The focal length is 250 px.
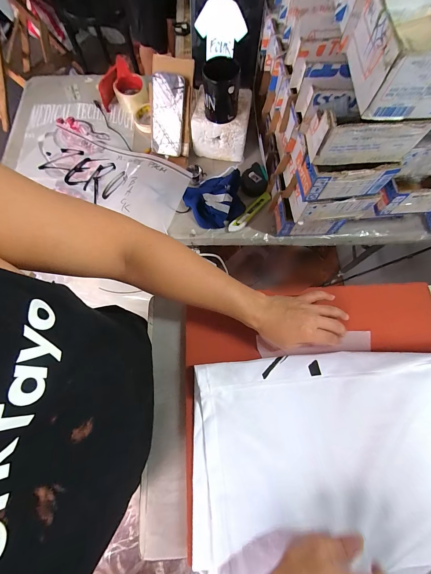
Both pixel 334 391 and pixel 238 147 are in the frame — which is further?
pixel 238 147

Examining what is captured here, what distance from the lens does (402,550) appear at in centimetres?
33.8

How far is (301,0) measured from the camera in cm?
46.7

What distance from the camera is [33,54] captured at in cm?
189.1

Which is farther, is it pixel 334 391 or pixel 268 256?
pixel 268 256

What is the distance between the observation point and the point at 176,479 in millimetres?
381

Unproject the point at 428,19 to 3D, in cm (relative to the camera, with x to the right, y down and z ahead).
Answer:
(28.1, -35.4, 32.4)

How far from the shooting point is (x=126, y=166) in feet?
2.281

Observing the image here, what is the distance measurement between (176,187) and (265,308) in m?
0.441

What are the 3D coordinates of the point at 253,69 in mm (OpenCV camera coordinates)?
(105, -607, 683)

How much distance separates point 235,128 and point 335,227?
1.159 feet

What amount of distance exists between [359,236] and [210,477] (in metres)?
0.637

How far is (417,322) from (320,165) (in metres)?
0.330

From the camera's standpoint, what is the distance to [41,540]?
0.552 ft

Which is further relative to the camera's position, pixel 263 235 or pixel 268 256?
pixel 268 256

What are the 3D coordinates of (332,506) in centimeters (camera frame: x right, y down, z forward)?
(16.6, 31.2, 34.9)

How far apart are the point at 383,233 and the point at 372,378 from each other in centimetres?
41.9

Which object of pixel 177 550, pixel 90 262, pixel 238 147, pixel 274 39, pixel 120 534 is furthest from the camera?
pixel 120 534

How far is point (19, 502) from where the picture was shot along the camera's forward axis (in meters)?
0.161

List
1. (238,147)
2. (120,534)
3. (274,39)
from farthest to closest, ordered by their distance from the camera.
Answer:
(120,534), (238,147), (274,39)

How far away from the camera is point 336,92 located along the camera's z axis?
1.176 feet

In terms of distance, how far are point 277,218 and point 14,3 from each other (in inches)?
101.47

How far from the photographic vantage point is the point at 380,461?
1.212 ft
